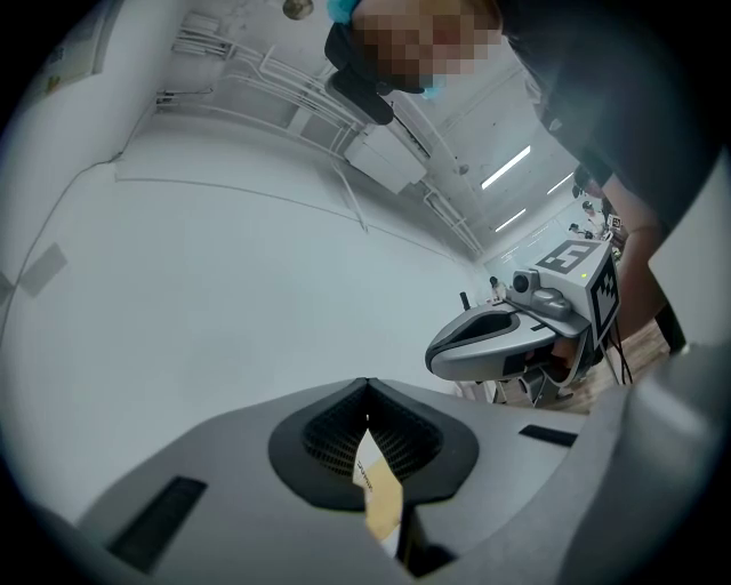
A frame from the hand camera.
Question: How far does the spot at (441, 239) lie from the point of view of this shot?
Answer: 3556 millimetres

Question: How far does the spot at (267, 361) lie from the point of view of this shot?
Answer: 517 millimetres

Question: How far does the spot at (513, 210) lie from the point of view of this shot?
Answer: 4482 millimetres

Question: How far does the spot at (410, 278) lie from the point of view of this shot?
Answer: 1534 millimetres

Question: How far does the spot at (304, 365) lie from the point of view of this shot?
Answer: 592 millimetres

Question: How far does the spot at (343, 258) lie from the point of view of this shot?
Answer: 1049 millimetres

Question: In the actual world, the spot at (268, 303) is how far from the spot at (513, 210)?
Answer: 7270 millimetres

